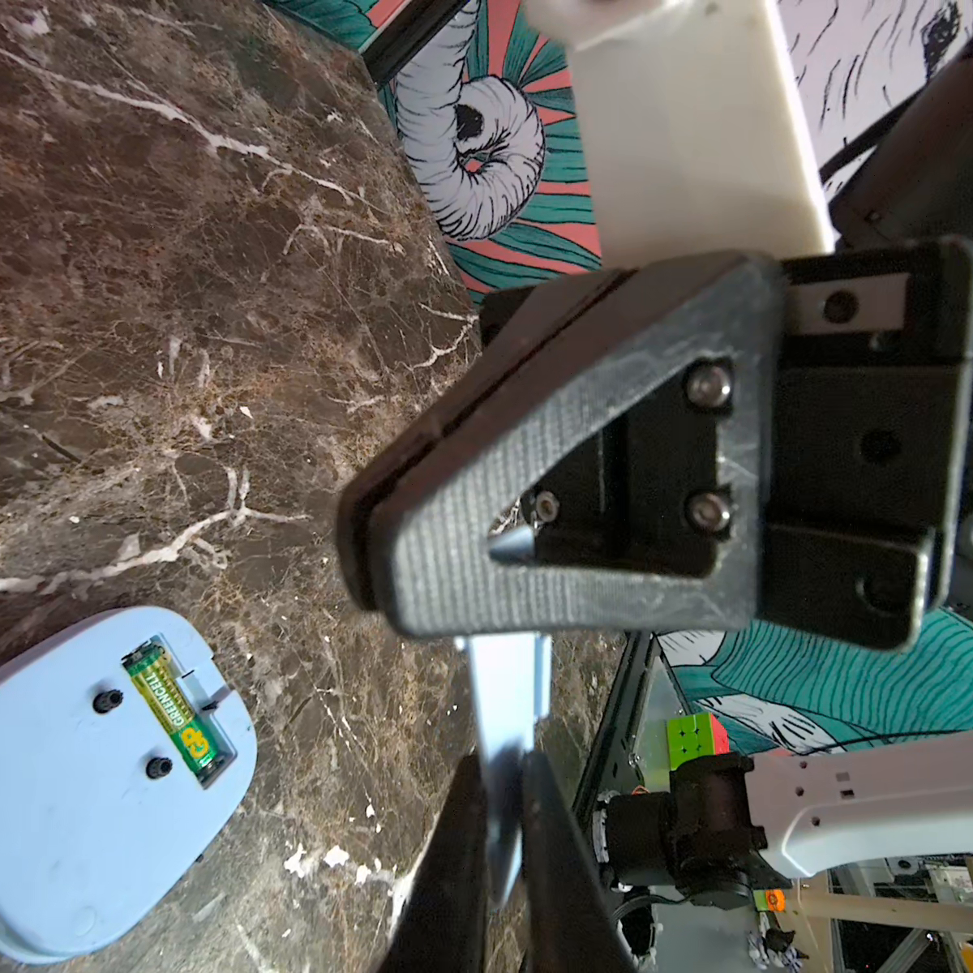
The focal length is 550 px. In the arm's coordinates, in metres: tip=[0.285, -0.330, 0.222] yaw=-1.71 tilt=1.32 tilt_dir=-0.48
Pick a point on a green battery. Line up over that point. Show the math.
Green battery: at (150, 663)
Spot straight below the gripper: (81, 857)
Gap right in the image ≈ -0.002 m
Gap up in the image ≈ 0.058 m
Image right, in the arm's axes = (cos(yaw), sin(yaw)) = (cos(-1.71), sin(-1.71)) = (-0.139, -0.990)
Image up, in the arm's axes = (-sin(yaw), cos(yaw)) = (0.990, -0.139)
Move = gap right · image right + gap up · image up = -0.002 · (-0.139, -0.990) + 0.058 · (0.990, -0.139) = (0.058, -0.006) m
New position = tip + move = (0.285, -0.330) + (0.058, -0.006) = (0.343, -0.336) m
Length of the move = √(0.058² + (-0.006)²) = 0.058 m
Lined up to begin with (within 0.02 m)? 0.058 ≥ 0.02, so no
